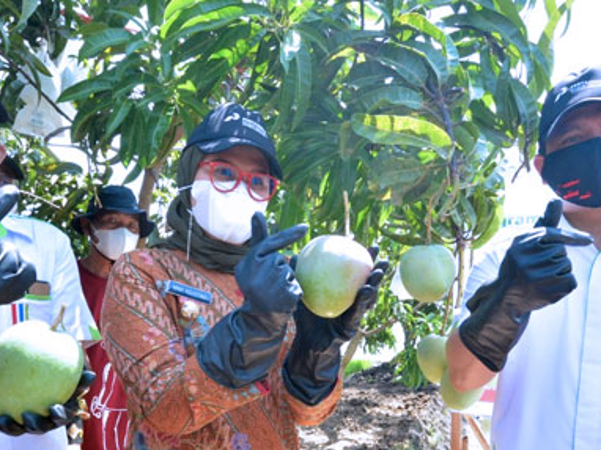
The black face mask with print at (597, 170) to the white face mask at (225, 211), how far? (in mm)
527
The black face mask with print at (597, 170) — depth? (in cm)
106
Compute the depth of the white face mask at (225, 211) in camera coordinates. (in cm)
113
